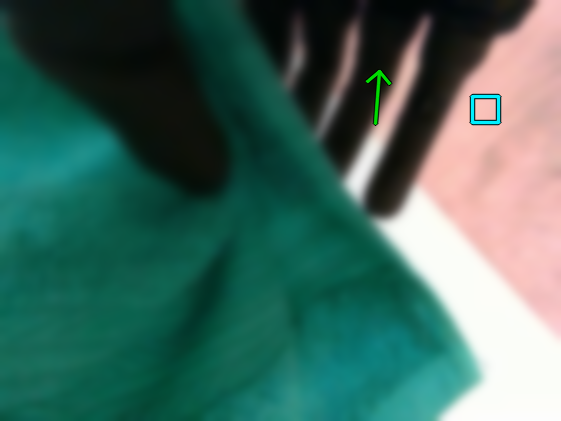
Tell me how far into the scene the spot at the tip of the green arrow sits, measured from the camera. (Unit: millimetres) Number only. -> 133
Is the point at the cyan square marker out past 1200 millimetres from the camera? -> nope
